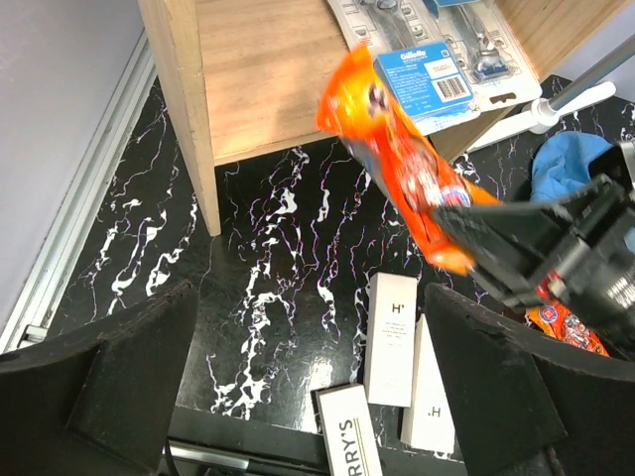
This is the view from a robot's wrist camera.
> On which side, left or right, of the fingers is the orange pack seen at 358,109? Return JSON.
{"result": "right"}
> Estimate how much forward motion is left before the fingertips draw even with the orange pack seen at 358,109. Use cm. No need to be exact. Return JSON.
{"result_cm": 15}
